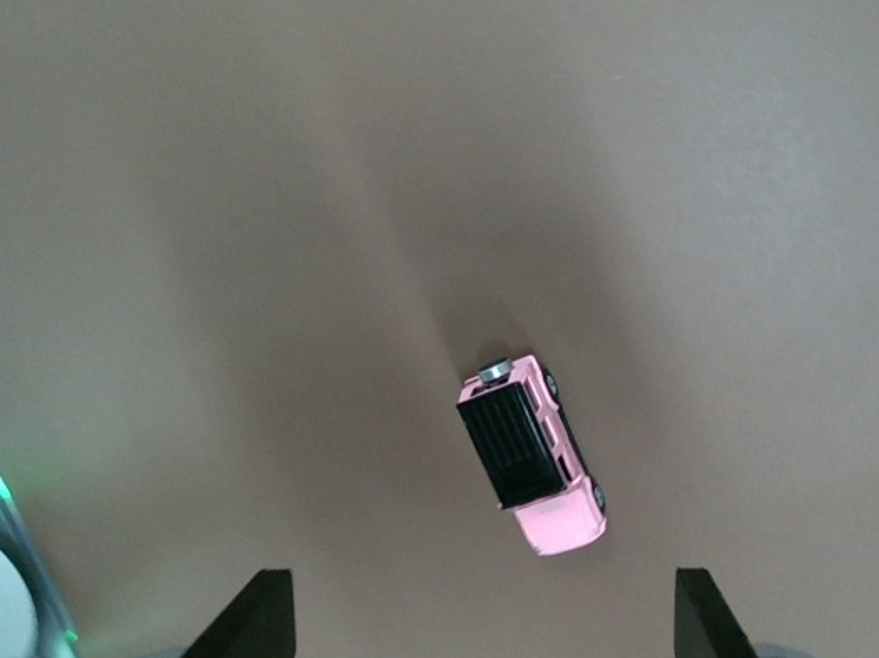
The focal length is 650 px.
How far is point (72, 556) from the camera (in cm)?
52.3
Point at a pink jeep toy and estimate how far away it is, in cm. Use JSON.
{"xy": [515, 421], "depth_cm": 37.3}
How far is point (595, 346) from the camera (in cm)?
40.3
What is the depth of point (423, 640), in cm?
47.3
